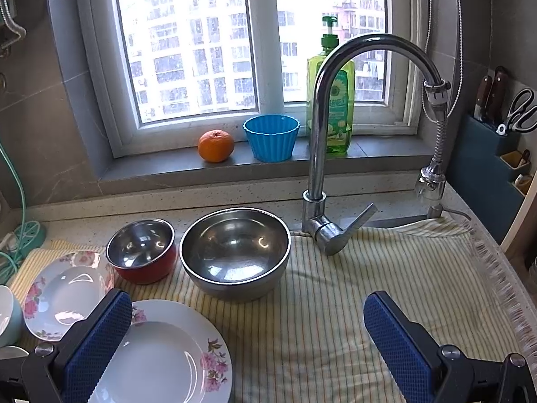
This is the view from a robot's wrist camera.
**Which vertical direction in the frame gets the faucet over to the red steel-lined bowl at (142, 250)?**
Down

**Does the blue cup have a width smaller than 20 centimeters? Answer yes or no.**
Yes

**The faucet is the destination. Which way should the red steel-lined bowl at (142, 250) be pushed: left or right?**
Right

**In the photo, is the red steel-lined bowl at (142, 250) right or left of the larger steel bowl at (236, 252)?**
Left

**The red steel-lined bowl at (142, 250) doesn't move. Which way, right or left, does the blue cup need to travel in the image to reach it?**
Left

**Toward the larger steel bowl at (236, 252) in the image: is the faucet moved up or down?**
Down

**In image coordinates, must the red steel-lined bowl at (142, 250) move up or down to reach the blue cup?**
Up

